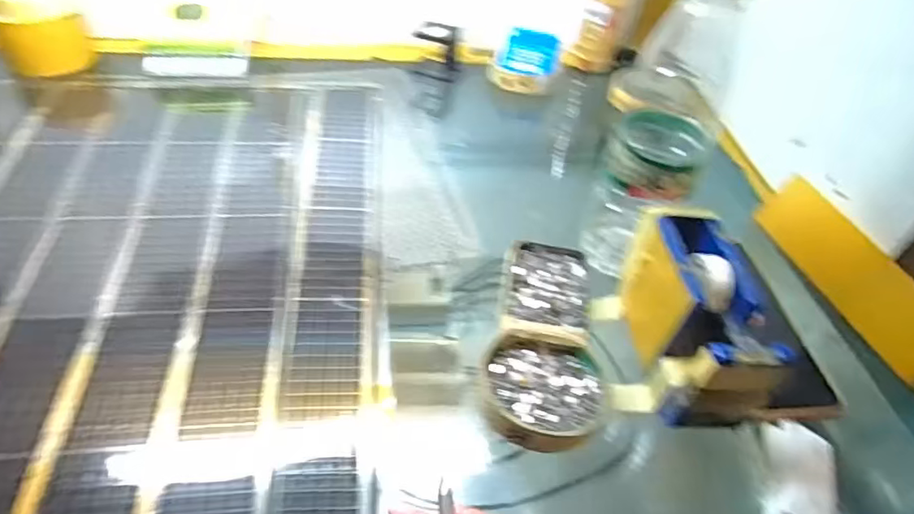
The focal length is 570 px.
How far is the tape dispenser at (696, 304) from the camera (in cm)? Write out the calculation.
Edge pixels: (661, 208), (736, 424)
True span ≈ 14.6 cm
Apparent span = √((736 - 661)² + (424 - 208)²) = 229 px
Distance from the camera = focal length × true span / apparent span = 570 × 14.6 / 229 = 36.3 cm
